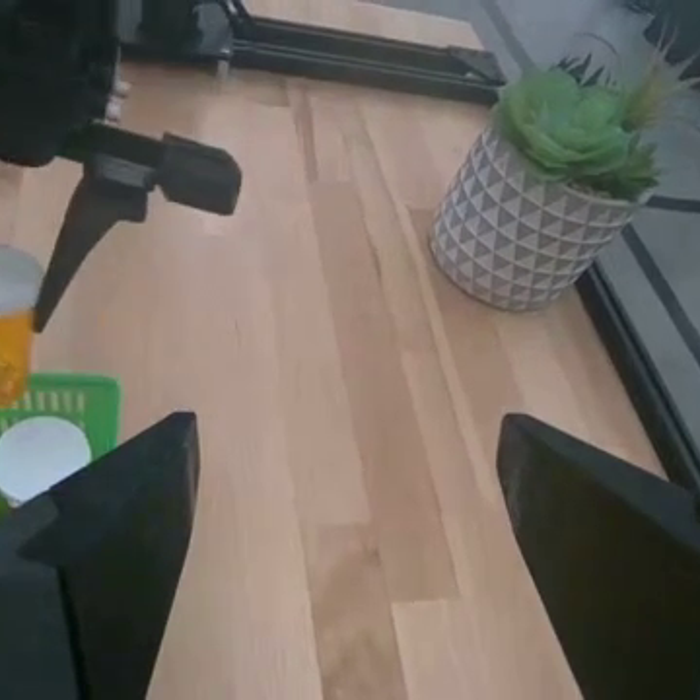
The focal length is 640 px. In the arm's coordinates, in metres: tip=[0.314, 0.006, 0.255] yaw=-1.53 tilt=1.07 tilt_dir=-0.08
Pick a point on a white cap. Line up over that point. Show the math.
White cap: pixel (39, 455)
Spot straight below the gripper: below the picture
Gap right in the picture ≈ -0.090 m
Gap up in the picture ≈ 0.098 m
Picture right, in the arm's axes = (cos(yaw), sin(yaw)) = (cos(-1.53), sin(-1.53)) = (0.041, -0.999)
Picture up, in the arm's axes = (-sin(yaw), cos(yaw)) = (0.999, 0.041)
Move = gap right · picture right + gap up · picture up = -0.090 · (0.041, -0.999) + 0.098 · (0.999, 0.041) = (0.094, 0.094) m
Target = tip + move = (0.314, 0.006) + (0.094, 0.094) = (0.408, 0.100) m
Length of the move = √(0.094² + 0.094²) = 0.133 m
Lined up before moving (within 0.02 m)? 0.133 ≥ 0.02, so no
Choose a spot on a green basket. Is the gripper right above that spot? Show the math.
Green basket: pixel (78, 397)
Spot straight below the gripper: below the picture
Gap right in the picture ≈ -0.084 m
Gap up in the picture ≈ 0.150 m
Picture right, in the arm's axes = (cos(yaw), sin(yaw)) = (cos(-1.53), sin(-1.53)) = (0.041, -0.999)
Picture up, in the arm's axes = (-sin(yaw), cos(yaw)) = (0.999, 0.041)
Move = gap right · picture right + gap up · picture up = -0.084 · (0.041, -0.999) + 0.150 · (0.999, 0.041) = (0.146, 0.090) m
Target = tip + move = (0.314, 0.006) + (0.146, 0.090) = (0.460, 0.096) m
Length of the move = √(0.146² + 0.090²) = 0.172 m
Lined up (within 0.02 m)? 0.172 ≥ 0.02, so no
